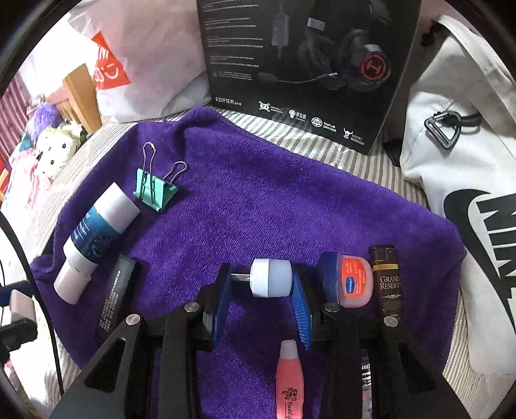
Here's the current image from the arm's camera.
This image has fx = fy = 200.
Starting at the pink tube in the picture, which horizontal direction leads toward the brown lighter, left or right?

right

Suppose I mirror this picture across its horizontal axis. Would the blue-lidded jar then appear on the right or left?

right

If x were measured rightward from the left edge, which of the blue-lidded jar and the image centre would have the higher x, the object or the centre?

the object

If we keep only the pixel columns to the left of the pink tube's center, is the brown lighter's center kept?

no

